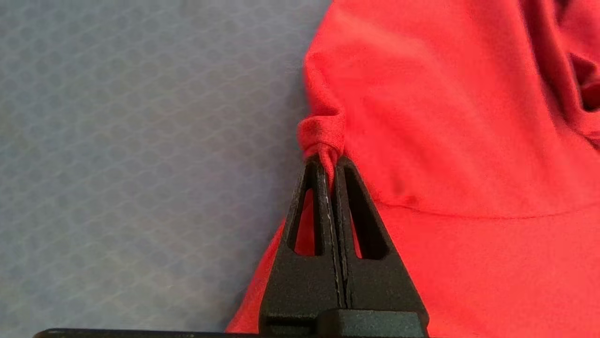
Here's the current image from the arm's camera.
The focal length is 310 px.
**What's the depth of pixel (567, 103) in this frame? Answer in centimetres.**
13.2 centimetres.

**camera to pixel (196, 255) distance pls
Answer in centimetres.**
12.6 centimetres.

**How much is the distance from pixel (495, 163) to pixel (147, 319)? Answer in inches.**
6.3 inches.

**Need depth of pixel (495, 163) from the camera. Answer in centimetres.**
13.1 centimetres.

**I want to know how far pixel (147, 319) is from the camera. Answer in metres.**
0.125 metres.

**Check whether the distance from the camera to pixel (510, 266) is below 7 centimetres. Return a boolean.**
False

